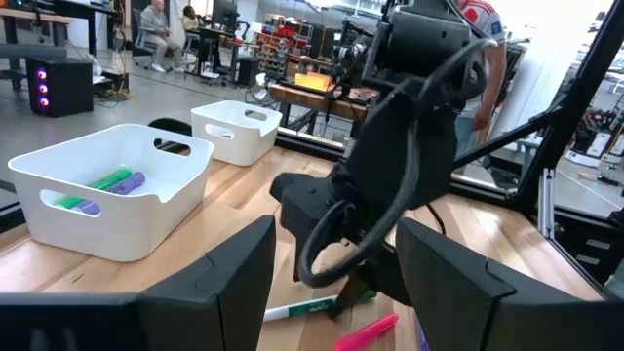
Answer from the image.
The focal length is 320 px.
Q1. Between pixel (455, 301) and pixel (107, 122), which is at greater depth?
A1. Pixel (107, 122)

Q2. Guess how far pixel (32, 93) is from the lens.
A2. 336.0 cm

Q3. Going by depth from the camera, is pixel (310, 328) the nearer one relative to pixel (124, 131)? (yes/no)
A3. Yes

